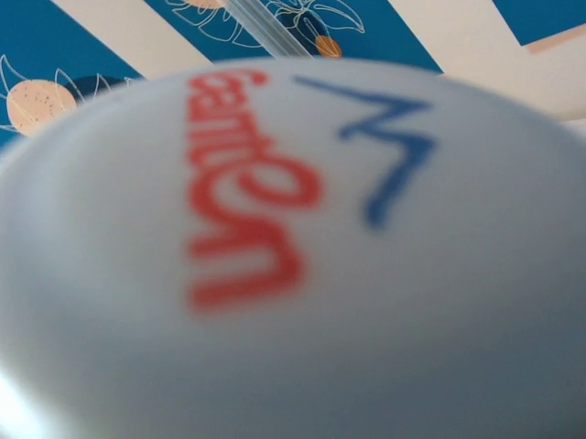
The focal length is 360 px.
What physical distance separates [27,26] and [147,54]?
7.25 inches

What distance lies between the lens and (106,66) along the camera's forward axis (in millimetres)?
632

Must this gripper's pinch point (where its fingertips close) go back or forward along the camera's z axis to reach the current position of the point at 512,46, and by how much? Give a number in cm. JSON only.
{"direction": "forward", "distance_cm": 35.7}

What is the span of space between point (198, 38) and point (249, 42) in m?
0.10

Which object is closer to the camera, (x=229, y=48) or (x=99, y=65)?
(x=99, y=65)

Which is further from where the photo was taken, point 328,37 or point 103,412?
point 328,37

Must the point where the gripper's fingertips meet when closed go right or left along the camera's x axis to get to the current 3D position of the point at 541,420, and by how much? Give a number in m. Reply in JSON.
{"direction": "right", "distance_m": 0.038}

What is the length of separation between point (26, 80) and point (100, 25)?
0.16 m

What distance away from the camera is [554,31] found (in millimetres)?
407

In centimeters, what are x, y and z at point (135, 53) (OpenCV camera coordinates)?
(-28.2, -30.1, 64.5)

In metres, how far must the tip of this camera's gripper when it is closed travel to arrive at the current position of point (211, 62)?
0.72

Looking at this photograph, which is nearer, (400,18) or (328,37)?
(400,18)

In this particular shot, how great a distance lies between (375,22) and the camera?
0.55m

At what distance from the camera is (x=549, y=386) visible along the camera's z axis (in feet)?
0.21

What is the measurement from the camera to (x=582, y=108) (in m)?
0.46

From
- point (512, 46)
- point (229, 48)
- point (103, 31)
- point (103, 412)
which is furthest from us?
point (229, 48)

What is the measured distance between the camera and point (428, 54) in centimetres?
54.5

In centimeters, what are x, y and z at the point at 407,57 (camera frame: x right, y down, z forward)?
(18.8, -26.1, 57.4)

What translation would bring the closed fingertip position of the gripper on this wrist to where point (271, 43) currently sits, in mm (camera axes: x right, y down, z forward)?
(-41, -389, 628)

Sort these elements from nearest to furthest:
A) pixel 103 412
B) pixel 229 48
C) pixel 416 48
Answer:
pixel 103 412, pixel 416 48, pixel 229 48

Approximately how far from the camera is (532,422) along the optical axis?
0.06 meters

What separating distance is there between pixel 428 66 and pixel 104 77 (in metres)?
0.55

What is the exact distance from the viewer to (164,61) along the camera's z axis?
66.4 cm

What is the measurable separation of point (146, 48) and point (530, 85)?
2.054ft

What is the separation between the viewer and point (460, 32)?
1.573ft

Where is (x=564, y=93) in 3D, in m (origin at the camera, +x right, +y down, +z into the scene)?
(0.356, -0.164, 0.463)
